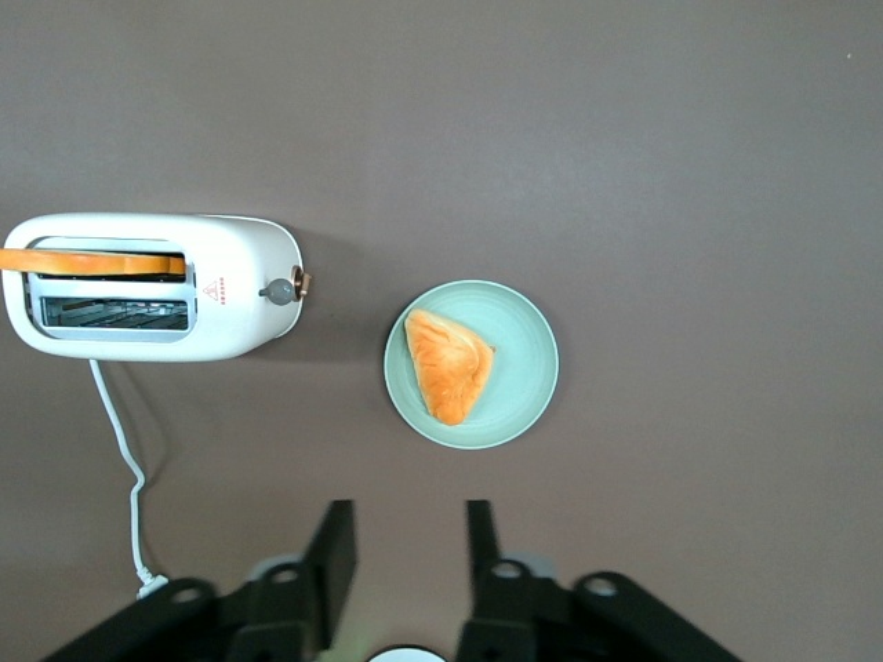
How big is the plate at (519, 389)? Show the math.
True span ≈ 20.1 cm
Edges: (384, 364), (558, 364)
Span in the image = 558 − 384 = 174 px
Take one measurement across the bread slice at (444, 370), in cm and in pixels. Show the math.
True span ≈ 9.4 cm
Edges: (410, 353), (483, 389)
Span in the image = √((483 − 410)² + (389 − 353)²) = 81 px
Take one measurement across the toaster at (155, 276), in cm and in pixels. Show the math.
True span ≈ 12.7 cm
Edges: (155, 214), (155, 360)
Span in the image = 360 − 214 = 146 px
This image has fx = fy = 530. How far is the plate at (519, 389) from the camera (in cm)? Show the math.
Depth = focal length × true span ÷ span in the image = 530 × 20.1 ÷ 174 = 61.2 cm
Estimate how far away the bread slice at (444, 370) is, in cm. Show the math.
Depth = focal length × true span ÷ span in the image = 530 × 9.4 ÷ 81 = 61.5 cm
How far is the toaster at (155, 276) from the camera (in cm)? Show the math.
Depth = focal length × true span ÷ span in the image = 530 × 12.7 ÷ 146 = 46.1 cm
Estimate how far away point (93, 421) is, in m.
0.641
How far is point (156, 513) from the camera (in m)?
0.661
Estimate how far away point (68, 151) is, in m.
0.590
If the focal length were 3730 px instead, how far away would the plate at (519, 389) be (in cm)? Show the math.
Depth = focal length × true span ÷ span in the image = 3730 × 20.1 ÷ 174 = 430.9 cm
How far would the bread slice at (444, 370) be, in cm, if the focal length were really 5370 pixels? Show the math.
Depth = focal length × true span ÷ span in the image = 5370 × 9.4 ÷ 81 = 623.2 cm
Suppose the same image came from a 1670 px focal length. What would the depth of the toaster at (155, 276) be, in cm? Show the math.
Depth = focal length × true span ÷ span in the image = 1670 × 12.7 ÷ 146 = 145.3 cm
